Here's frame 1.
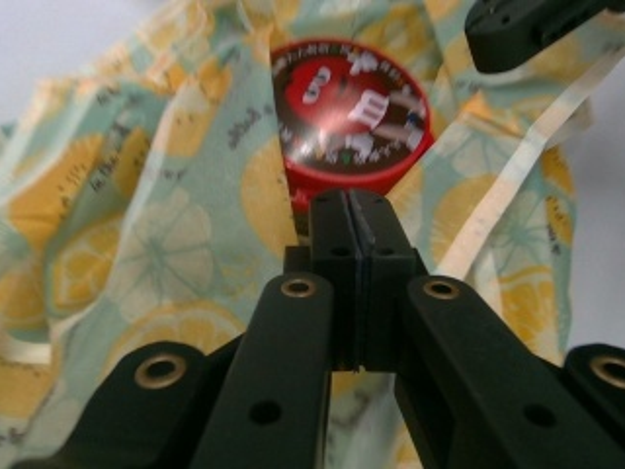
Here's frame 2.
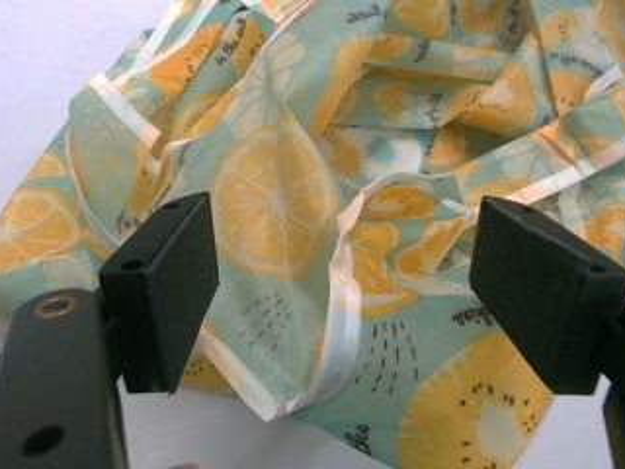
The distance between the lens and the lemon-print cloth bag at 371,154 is 8 in.
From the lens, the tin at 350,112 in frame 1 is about 5 in away.
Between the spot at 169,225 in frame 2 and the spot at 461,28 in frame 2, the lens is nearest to the spot at 169,225 in frame 2.
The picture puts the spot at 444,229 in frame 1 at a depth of 5 in.
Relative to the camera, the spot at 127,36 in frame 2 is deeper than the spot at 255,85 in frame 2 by 4 in.
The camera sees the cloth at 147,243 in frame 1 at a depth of 5 in.
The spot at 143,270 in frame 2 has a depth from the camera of 3 in.
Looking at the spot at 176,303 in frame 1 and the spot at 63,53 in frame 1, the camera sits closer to the spot at 176,303 in frame 1.
